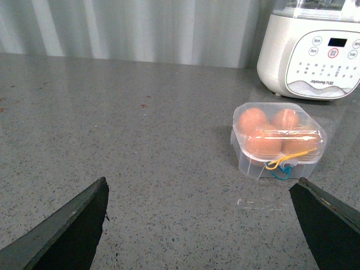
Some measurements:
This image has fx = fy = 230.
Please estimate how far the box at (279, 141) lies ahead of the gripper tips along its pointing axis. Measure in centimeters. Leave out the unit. 14.4
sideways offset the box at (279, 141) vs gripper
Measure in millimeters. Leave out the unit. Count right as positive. 107
